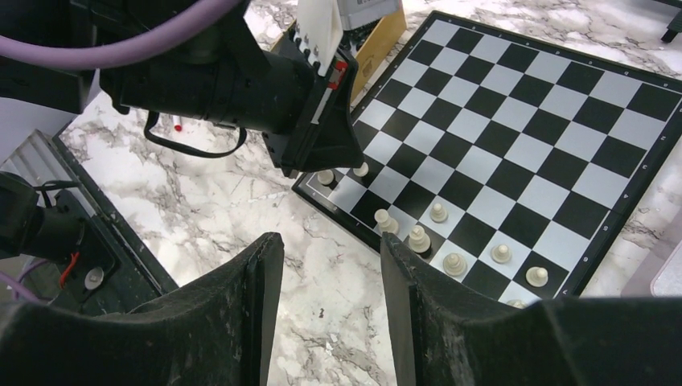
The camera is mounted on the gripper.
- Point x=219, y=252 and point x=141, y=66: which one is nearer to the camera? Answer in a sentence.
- That would be point x=141, y=66.
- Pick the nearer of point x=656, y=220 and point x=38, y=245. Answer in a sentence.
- It looks like point x=656, y=220 is nearer.
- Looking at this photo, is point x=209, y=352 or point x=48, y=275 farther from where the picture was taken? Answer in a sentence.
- Point x=48, y=275, it's more distant.
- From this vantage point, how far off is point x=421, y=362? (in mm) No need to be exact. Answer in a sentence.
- The depth is 72 mm.
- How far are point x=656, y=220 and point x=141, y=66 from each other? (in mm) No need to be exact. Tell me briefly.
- Straight line: 396 mm.
